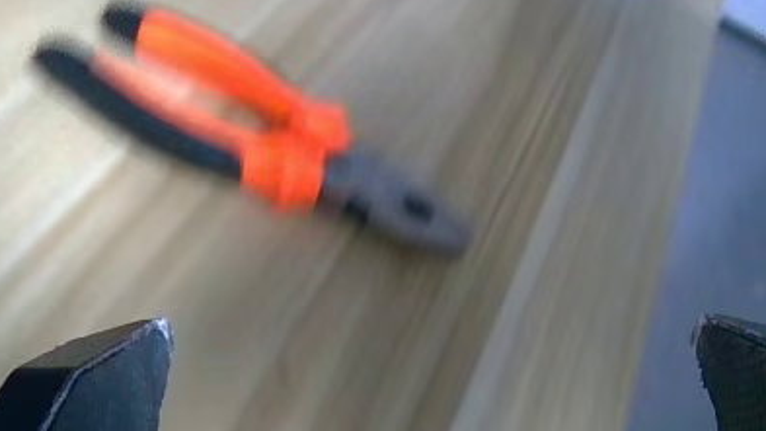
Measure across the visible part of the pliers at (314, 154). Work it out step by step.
Real size ≈ 15.1 cm
Endpoints: (104, 49), (470, 232)
Apparent size = √((470 − 104)² + (232 − 49)²) = 409 px
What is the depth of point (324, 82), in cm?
30.7
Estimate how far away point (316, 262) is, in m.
0.258
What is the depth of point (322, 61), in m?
0.315
